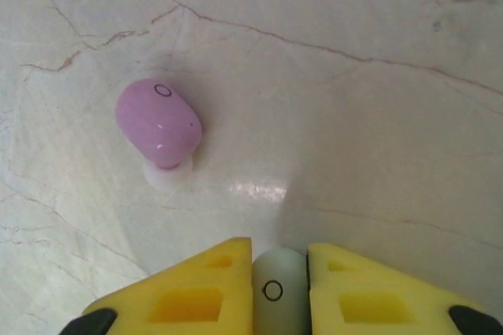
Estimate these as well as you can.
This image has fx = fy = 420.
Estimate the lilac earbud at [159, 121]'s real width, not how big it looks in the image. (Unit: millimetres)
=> 15 millimetres
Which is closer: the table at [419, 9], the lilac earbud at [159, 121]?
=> the table
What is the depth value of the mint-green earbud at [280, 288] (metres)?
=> 0.085 metres
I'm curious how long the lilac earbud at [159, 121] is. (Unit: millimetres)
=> 21 millimetres
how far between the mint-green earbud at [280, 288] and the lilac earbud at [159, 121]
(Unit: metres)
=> 0.044 metres
